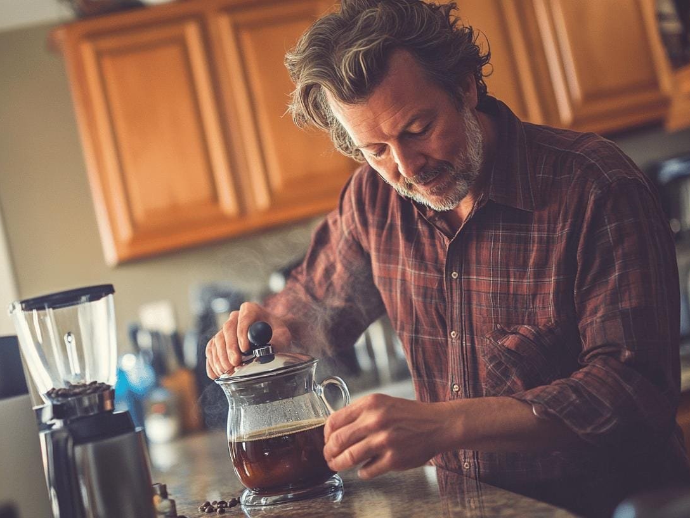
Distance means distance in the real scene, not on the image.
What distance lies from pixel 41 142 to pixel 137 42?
2.06 feet

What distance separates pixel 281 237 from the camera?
11.0 ft

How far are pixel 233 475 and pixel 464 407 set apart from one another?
2.88ft

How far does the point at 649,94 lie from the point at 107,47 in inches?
79.0

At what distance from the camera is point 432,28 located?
1.35 m

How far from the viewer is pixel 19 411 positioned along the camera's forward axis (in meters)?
1.11

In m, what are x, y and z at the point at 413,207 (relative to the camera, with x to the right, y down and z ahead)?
(0.12, -0.09, 1.52)

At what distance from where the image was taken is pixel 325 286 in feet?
5.44

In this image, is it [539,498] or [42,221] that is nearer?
[539,498]

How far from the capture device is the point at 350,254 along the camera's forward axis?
1.65 metres

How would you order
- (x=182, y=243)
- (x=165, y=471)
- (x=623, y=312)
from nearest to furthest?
1. (x=623, y=312)
2. (x=165, y=471)
3. (x=182, y=243)

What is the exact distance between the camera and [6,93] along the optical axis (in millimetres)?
3340

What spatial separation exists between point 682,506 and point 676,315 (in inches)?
26.5

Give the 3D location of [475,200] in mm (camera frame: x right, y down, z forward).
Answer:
(226, -100, 1443)

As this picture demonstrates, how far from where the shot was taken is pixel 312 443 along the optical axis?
3.92ft

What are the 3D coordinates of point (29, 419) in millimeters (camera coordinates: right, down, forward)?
(-413, 210, 1115)

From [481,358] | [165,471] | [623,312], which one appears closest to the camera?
[623,312]

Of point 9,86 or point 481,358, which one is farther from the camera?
point 9,86

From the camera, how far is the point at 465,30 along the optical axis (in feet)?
4.77

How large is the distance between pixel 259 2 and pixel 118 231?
98 cm

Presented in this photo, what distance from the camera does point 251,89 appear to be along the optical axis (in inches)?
122

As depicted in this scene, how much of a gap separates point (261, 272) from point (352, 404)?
2279mm

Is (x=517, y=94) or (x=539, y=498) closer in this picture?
(x=539, y=498)
